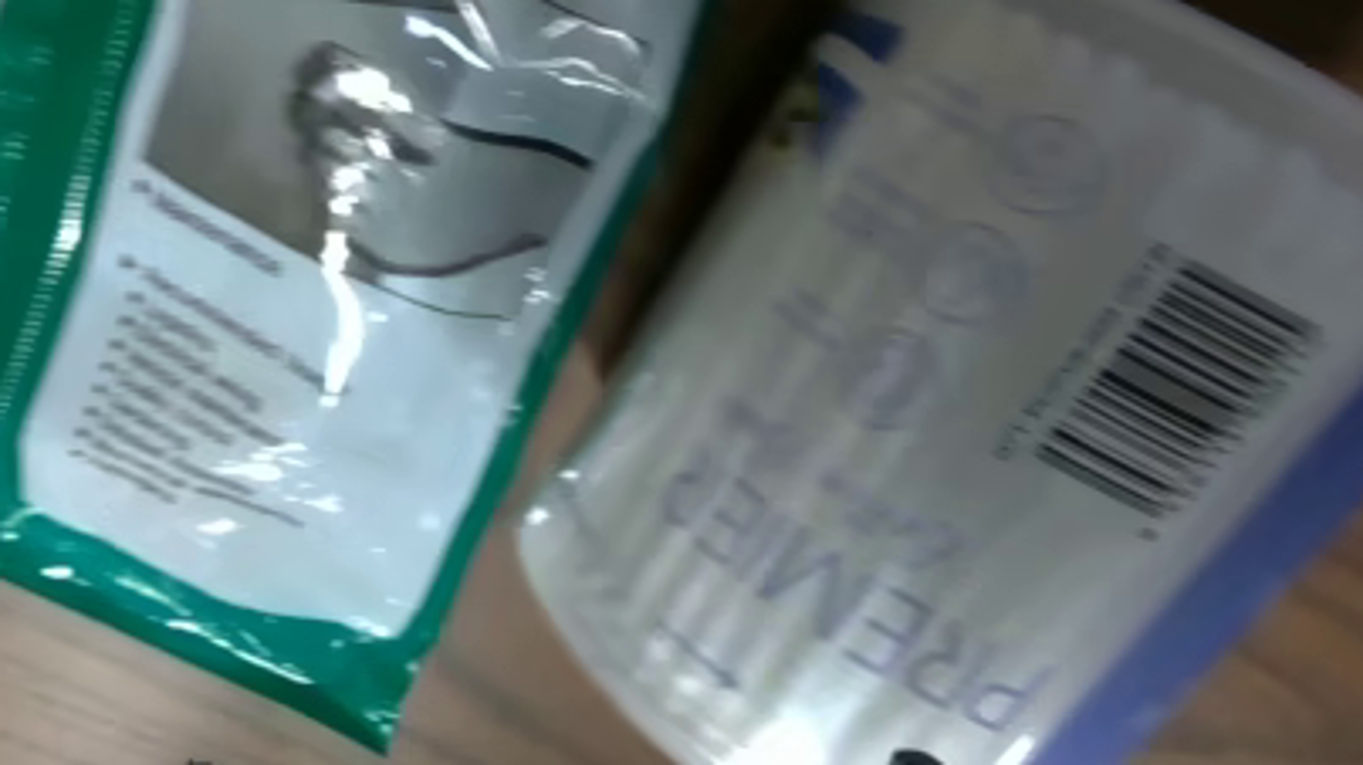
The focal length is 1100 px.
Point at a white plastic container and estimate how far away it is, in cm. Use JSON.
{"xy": [1100, 292], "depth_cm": 9.4}
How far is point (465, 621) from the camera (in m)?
0.20
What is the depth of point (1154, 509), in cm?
9.9
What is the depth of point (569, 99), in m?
0.12
